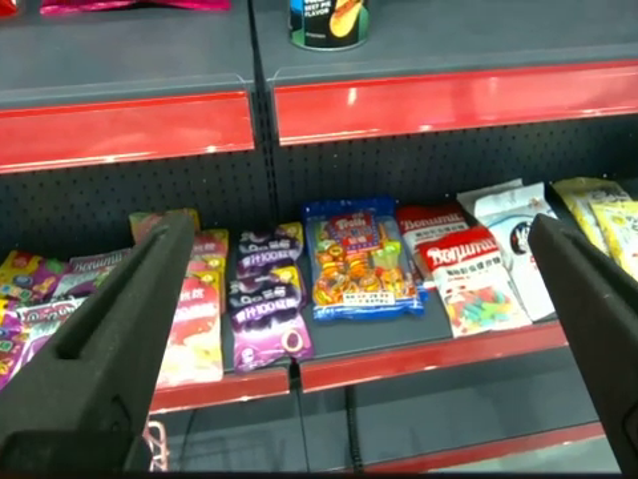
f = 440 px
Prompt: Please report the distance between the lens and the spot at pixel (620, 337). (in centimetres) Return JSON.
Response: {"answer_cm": 8.5}

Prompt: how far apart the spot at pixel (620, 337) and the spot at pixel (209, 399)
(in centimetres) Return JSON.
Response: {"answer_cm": 59.0}

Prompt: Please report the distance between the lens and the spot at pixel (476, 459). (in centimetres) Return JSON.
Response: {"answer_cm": 94.7}

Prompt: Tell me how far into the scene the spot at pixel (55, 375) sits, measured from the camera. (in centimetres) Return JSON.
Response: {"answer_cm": 7.4}

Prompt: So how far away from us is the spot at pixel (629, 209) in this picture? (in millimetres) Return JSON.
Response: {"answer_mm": 763}

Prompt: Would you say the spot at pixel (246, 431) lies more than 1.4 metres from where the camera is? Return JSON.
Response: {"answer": false}

